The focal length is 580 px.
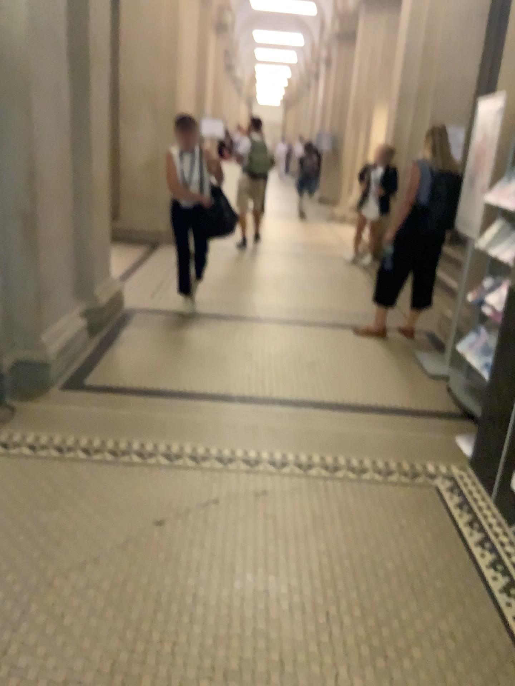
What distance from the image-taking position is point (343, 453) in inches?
115

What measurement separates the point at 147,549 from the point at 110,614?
0.32 metres

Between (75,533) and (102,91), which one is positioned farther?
(102,91)

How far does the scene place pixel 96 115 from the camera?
4121 millimetres

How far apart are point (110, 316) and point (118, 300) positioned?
0.21 m

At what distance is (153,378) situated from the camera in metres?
3.62

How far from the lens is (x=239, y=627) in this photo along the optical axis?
180 cm

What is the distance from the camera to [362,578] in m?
2.06

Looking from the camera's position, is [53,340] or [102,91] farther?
[102,91]

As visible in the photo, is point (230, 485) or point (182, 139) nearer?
point (230, 485)

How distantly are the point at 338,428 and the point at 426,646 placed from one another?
1459 millimetres

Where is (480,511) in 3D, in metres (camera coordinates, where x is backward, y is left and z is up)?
(-2.49, -0.96, -0.76)

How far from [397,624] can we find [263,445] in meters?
1.22

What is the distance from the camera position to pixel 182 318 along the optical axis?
479 cm

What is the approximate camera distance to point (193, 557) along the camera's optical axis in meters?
2.10

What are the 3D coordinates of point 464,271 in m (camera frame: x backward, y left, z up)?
(-4.57, -1.63, 0.51)

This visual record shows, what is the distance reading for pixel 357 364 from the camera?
409 cm

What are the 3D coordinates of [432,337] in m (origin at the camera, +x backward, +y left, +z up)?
(-4.49, -1.35, -0.02)

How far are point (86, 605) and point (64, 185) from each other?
236 centimetres

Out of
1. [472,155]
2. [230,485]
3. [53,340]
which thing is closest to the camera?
[230,485]

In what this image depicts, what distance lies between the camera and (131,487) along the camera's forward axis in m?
2.49

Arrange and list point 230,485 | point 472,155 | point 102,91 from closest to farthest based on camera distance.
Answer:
point 230,485 < point 472,155 < point 102,91

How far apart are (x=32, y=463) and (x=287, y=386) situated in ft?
5.27
